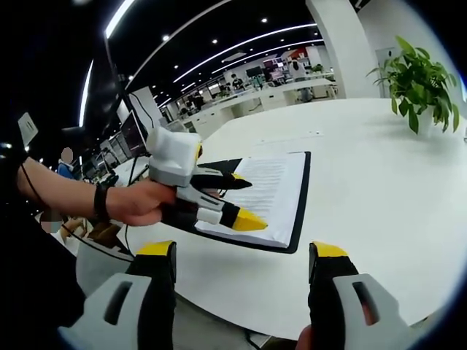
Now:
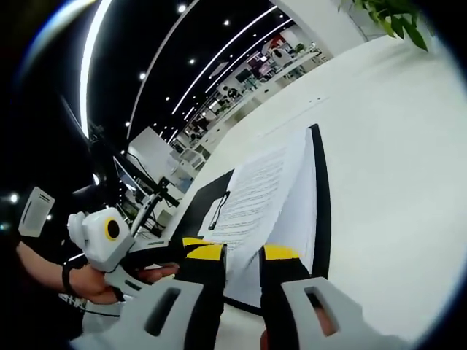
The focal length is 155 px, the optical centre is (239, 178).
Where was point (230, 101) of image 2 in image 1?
[231, 90]
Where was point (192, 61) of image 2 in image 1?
[215, 41]
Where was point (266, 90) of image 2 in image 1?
[271, 95]
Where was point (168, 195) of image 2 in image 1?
hidden
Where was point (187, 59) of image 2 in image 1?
[212, 38]
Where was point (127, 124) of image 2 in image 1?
[130, 77]
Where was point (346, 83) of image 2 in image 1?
[342, 130]
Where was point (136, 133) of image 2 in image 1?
[134, 88]
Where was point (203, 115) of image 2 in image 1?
[200, 93]
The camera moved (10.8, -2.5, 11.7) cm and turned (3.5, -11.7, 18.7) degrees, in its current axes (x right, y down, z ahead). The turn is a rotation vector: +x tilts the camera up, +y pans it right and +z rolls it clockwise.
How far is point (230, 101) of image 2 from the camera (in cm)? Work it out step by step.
Match in image 1: (231, 90)
Lens distortion: too large to triangulate
Depth ≈ 498.3 cm
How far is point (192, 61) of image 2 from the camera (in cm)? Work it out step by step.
Match in image 1: (215, 41)
Lens distortion: too large to triangulate
Depth ≈ 341.7 cm
